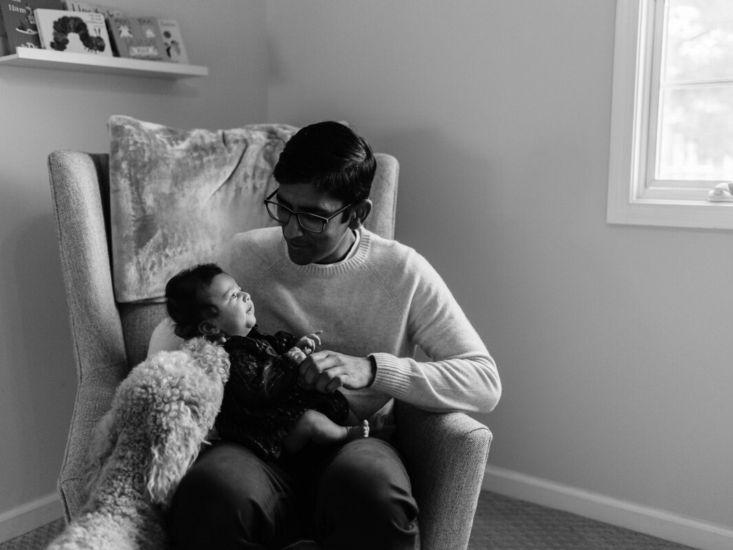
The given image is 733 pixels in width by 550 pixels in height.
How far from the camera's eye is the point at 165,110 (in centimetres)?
232

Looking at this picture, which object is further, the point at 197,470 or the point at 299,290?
the point at 299,290

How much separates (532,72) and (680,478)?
3.86 ft

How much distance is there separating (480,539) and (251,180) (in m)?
1.17

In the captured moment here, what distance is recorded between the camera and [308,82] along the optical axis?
2528 millimetres

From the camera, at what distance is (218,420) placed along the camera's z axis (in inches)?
53.7

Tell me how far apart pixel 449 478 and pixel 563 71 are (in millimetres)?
1208

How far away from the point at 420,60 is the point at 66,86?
1024 millimetres

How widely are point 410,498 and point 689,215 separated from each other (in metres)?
1.10

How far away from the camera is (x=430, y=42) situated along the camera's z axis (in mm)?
2220

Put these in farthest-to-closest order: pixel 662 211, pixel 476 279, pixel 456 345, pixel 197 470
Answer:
1. pixel 476 279
2. pixel 662 211
3. pixel 456 345
4. pixel 197 470

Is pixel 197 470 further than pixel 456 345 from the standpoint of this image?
No

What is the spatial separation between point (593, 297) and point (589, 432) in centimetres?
39

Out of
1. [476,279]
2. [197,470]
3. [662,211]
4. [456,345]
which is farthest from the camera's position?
[476,279]

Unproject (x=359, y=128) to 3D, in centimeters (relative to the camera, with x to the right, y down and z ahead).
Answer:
(-2, -48, 243)

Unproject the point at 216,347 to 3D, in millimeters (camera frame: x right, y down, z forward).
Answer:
(-275, 132, 1353)

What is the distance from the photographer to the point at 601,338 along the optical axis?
2.06 m

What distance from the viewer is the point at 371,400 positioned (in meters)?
1.57

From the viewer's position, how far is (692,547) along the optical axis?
199 cm

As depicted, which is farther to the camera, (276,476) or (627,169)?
(627,169)

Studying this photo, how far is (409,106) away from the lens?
7.54 feet

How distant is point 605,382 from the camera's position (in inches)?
81.5

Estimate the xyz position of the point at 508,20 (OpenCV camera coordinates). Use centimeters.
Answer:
(40, -71, 207)
